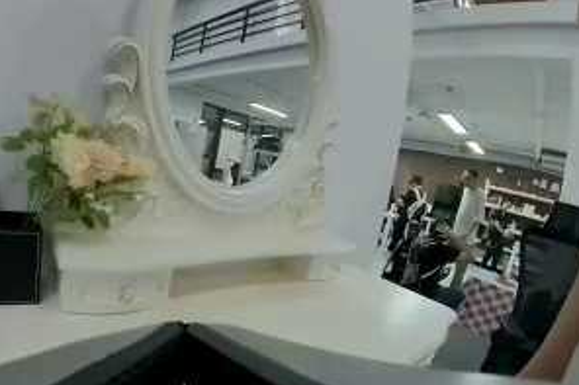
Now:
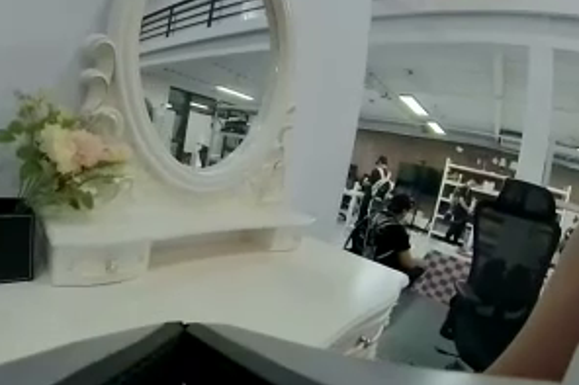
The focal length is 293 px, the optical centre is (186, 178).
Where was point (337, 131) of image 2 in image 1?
[380, 152]
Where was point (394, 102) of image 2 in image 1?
[432, 120]
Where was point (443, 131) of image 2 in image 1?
[482, 151]
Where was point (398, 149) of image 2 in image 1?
[436, 170]
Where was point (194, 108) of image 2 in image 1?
[227, 124]
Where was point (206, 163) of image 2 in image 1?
[238, 181]
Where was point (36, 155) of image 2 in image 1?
[46, 166]
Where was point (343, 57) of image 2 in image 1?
[384, 70]
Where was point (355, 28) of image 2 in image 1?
[396, 38]
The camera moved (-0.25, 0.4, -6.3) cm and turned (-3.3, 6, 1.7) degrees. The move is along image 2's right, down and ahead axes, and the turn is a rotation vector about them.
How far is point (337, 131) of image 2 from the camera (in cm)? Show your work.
In image 1: (380, 152)
Lens distortion: too large to triangulate
Depth by eye: about 112.8 cm
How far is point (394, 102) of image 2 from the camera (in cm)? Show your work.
In image 1: (432, 120)
Lens distortion: too large to triangulate
Depth by eye: about 425.9 cm
